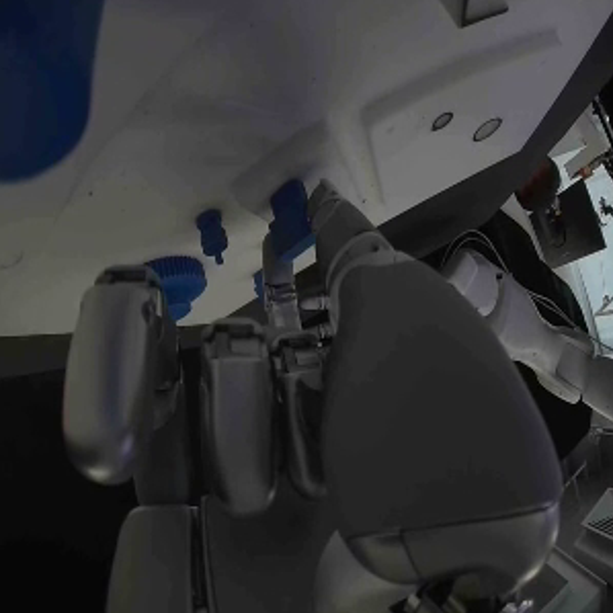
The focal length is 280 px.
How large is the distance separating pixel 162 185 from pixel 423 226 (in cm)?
34.2

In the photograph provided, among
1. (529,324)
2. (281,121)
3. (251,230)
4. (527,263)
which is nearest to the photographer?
(281,121)

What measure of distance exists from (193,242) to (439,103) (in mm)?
145

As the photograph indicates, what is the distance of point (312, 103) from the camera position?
0.318 feet

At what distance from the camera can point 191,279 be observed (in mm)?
168

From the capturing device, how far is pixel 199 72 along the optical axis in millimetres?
67

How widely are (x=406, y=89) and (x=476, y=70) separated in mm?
35

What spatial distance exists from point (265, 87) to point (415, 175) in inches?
5.32

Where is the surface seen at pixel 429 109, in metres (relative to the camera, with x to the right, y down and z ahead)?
(0.057, -0.076, 0.110)

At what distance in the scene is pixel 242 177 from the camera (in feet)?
0.39

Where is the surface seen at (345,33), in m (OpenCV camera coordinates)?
(0.011, -0.071, 0.072)

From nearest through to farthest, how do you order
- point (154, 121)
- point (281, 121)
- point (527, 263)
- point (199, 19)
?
point (199, 19) < point (154, 121) < point (281, 121) < point (527, 263)

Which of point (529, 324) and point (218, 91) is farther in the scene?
point (529, 324)

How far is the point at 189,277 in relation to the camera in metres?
0.16

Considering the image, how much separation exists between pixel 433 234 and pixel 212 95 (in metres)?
0.45

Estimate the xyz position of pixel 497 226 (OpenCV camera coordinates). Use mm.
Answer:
(931, -318, 1124)

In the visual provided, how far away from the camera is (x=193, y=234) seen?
0.480 ft

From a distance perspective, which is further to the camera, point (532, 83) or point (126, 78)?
point (532, 83)

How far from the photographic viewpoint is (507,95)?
0.366ft

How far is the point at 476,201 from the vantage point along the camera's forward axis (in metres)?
0.35

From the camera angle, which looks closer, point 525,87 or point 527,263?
point 525,87

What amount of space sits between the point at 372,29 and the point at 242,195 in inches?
3.17

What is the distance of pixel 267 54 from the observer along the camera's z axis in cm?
7.1
